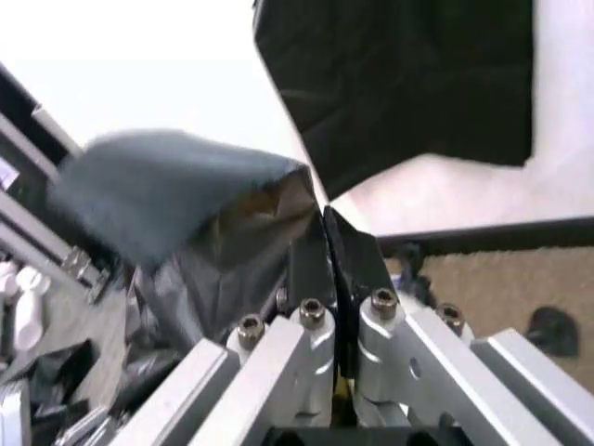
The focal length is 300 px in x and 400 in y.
Weighing pixel 572,177 against pixel 393,61 for camera distance, the nearer is pixel 393,61.
Measured from the camera, pixel 435,59 is 35 cm away.
Measured point to point, pixel 490,295 and pixel 100,391 are 107 cm apart.
The 3D distance between pixel 572,177 and pixel 589,297 comes to 15 cm.
The depth of pixel 589,297 is 47 cm.
Pixel 490,295 appears at a camera distance of 54 cm.
Pixel 435,59 lies at a distance from pixel 506,234 of about 32 cm.
